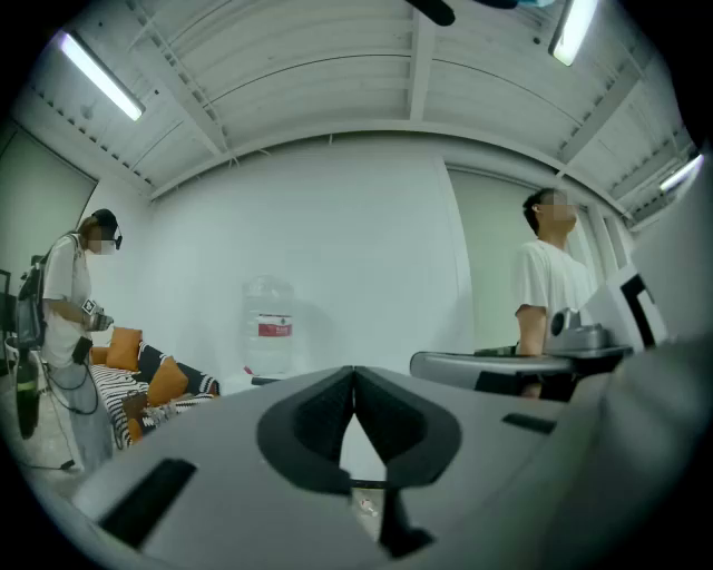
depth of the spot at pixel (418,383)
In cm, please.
Approximately 7.6 centimetres.

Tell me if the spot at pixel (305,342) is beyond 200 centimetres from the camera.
No.

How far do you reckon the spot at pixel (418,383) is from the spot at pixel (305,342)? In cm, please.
Approximately 96.1 centimetres.

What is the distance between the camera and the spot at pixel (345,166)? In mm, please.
Approximately 1207 millimetres.

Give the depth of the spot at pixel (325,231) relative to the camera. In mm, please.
Approximately 1082 millimetres.

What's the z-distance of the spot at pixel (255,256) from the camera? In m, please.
Approximately 1.105 metres.

